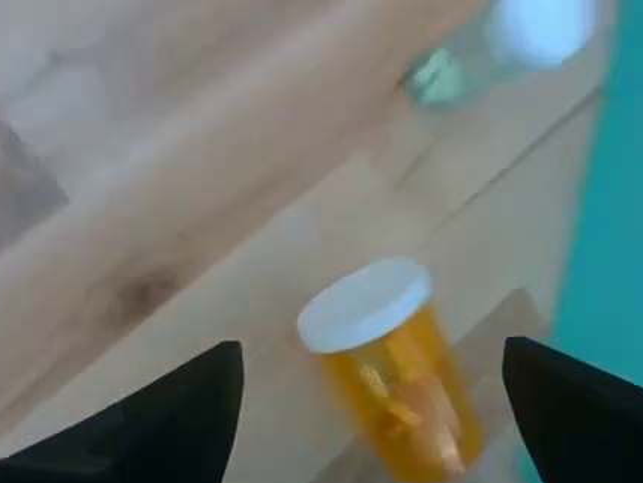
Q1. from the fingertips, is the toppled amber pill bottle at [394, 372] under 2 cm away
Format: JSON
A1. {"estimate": false}

